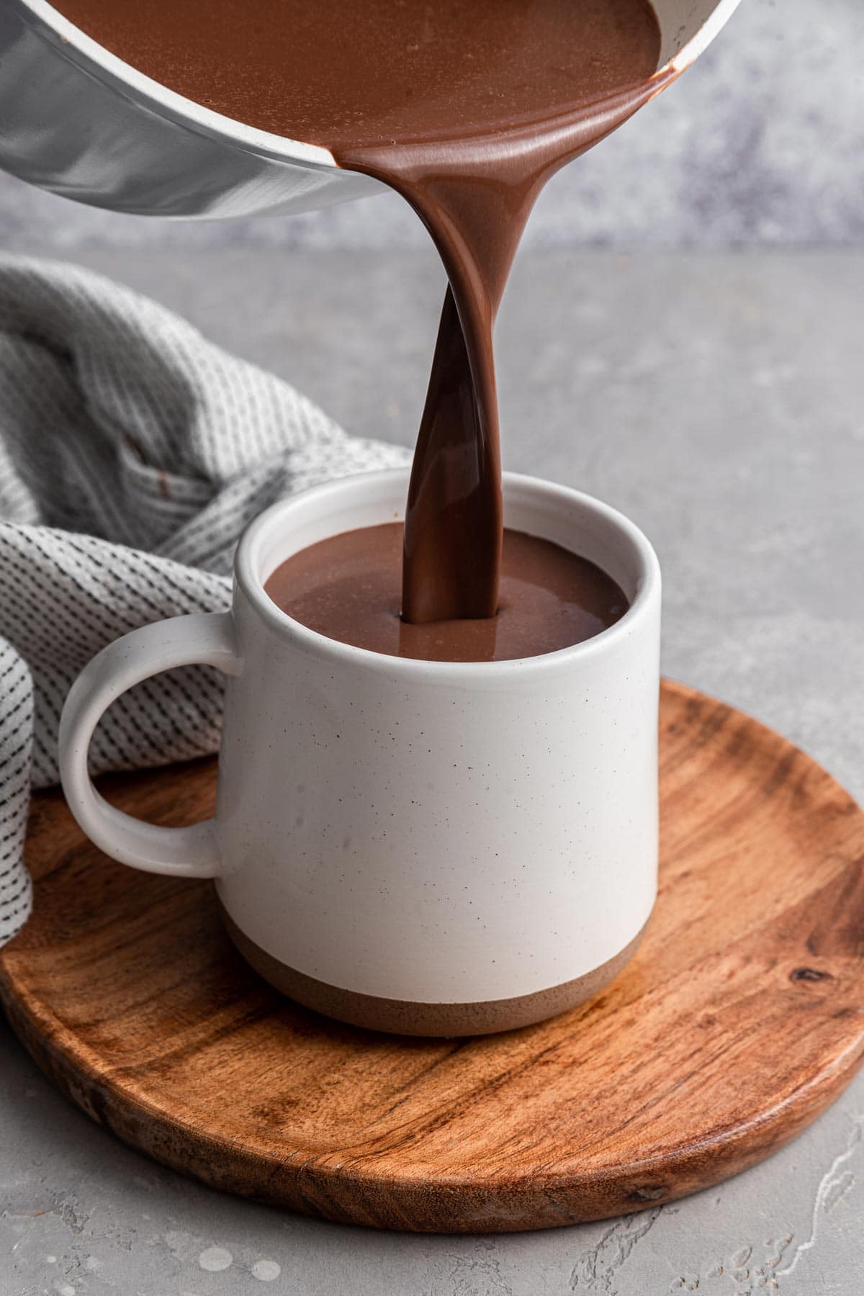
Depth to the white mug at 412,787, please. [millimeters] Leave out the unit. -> 469
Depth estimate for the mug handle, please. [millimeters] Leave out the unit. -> 486
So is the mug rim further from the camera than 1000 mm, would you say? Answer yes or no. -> No.
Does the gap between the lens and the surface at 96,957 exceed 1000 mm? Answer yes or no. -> No.
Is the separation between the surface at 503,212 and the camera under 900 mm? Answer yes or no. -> Yes.
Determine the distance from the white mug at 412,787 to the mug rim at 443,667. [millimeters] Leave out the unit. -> 26
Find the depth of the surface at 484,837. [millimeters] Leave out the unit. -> 473
